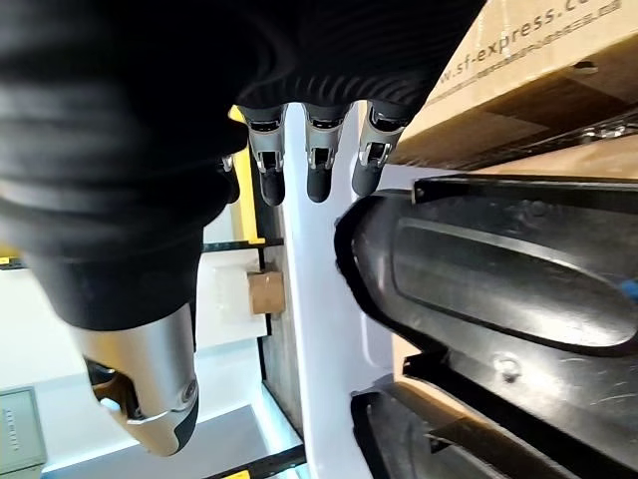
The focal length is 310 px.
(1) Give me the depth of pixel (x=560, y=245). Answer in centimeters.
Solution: ~16.5 cm
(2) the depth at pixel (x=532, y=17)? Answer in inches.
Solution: ~5.5 in
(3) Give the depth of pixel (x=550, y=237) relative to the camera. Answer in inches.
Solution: ~6.6 in
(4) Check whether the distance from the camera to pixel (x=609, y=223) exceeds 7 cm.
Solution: Yes
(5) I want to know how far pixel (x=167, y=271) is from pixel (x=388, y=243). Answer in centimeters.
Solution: ~24.5 cm
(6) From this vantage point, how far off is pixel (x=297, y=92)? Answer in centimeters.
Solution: ~7.4 cm
